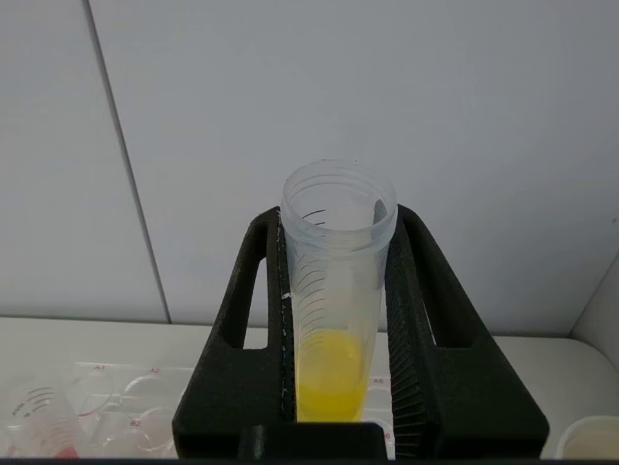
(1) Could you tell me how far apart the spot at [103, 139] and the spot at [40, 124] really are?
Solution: About 4.3 centimetres.
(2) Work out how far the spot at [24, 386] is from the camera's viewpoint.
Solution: Estimated at 33.9 centimetres.
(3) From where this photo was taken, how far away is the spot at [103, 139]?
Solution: It's roughly 29.6 centimetres from the lens.
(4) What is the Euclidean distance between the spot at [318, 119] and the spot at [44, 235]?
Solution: 25.1 centimetres or so.
